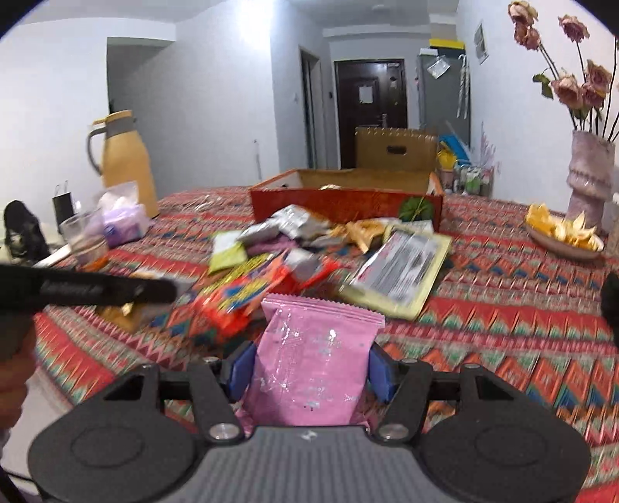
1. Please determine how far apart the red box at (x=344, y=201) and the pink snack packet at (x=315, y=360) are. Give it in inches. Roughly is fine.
Measured point to point, the red box at (x=344, y=201) and the pink snack packet at (x=315, y=360) are 14 inches apart.
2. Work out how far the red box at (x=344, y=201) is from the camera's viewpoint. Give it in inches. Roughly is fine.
The z-distance from the camera to the red box at (x=344, y=201) is 17 inches.
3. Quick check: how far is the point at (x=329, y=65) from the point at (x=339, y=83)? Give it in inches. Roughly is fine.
A string stretched from the point at (x=329, y=65) to the point at (x=339, y=83) would measure 15 inches.
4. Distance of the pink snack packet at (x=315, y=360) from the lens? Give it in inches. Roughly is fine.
The pink snack packet at (x=315, y=360) has a depth from the camera of 5 inches.
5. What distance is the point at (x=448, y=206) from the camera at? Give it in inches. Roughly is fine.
Seen from the camera, the point at (x=448, y=206) lies at a depth of 22 inches.
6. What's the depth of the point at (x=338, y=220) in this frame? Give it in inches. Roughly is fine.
The distance between the lens and the point at (x=338, y=220) is 18 inches.
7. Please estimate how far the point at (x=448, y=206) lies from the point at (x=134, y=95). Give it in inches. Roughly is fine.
The direct distance between the point at (x=448, y=206) and the point at (x=134, y=95) works out to 173 inches.
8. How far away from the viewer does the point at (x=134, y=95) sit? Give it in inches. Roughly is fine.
Measured from the camera, the point at (x=134, y=95) is 114 inches away.
